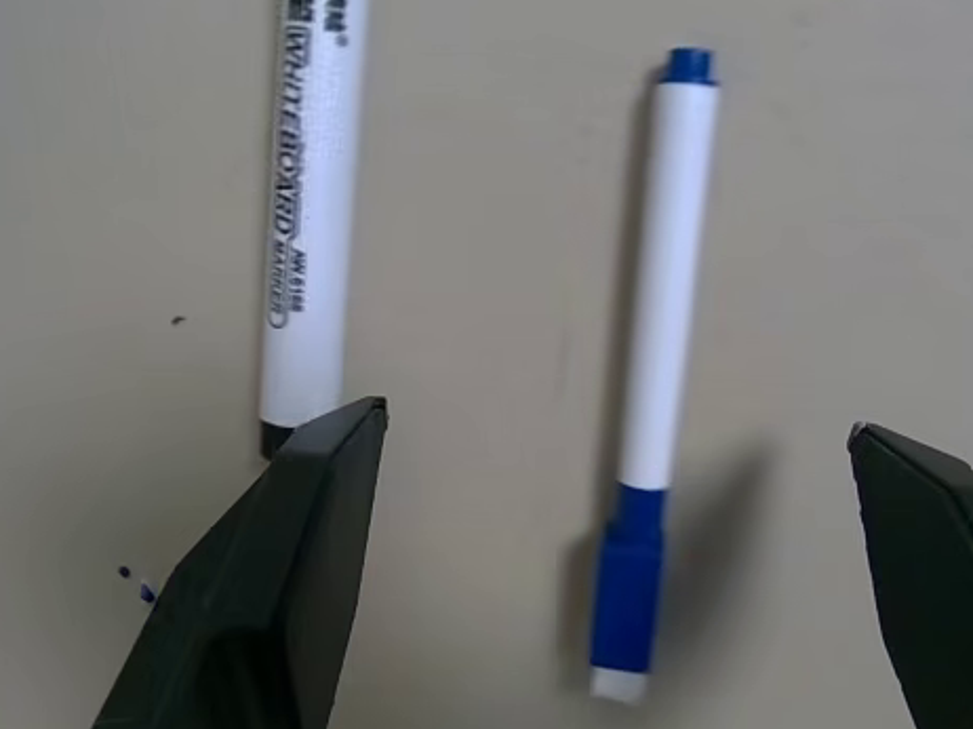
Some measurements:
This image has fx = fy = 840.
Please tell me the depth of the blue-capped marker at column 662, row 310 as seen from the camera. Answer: roughly 0.136 meters
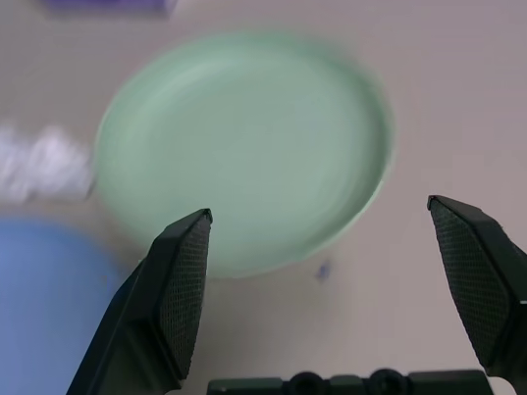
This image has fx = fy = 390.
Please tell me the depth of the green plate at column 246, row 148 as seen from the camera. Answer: roughly 0.263 meters
